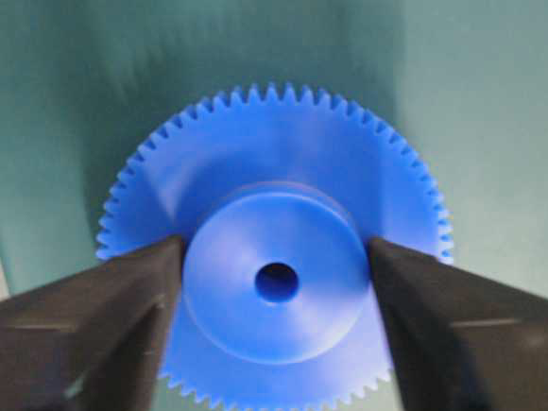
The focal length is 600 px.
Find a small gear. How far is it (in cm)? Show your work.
Pixel: (276, 183)
Edge pixels: (202, 99), (361, 395)
Size in the image = √((361 − 202)² + (395 − 99)²) = 336 px
Physical size ≈ 9.9 cm
Distance from the camera = focal length × physical size ÷ size in the image = 600 × 9.9 ÷ 336 = 17.7 cm
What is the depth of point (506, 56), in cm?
17.6
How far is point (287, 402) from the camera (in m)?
0.18
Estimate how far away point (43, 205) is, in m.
0.19
